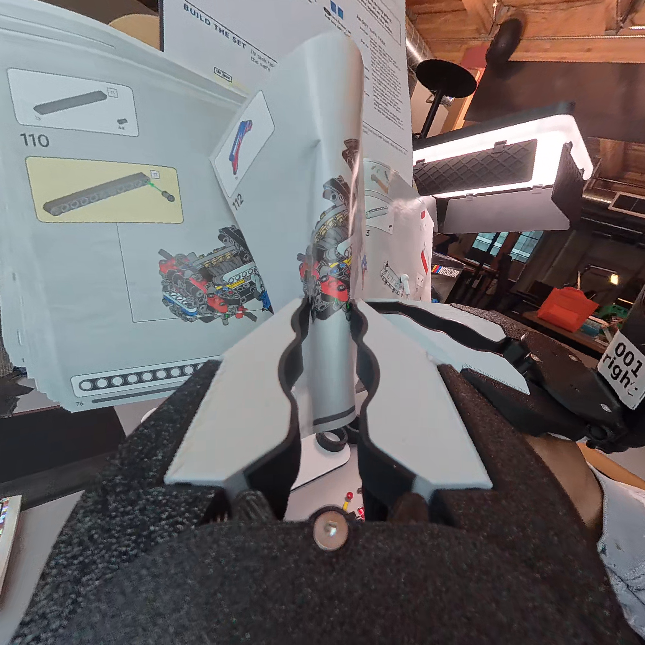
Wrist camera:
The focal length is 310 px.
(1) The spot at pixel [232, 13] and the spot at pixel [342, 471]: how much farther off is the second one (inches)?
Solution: 5.8 inches
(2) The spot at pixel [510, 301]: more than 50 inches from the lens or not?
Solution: Yes
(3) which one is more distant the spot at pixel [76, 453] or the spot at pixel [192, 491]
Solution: The spot at pixel [76, 453]
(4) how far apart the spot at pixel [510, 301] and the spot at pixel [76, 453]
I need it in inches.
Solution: 148.9 inches
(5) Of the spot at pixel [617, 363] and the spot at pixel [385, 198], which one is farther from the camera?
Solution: The spot at pixel [385, 198]
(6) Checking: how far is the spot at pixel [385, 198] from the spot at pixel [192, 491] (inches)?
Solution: 12.8 inches
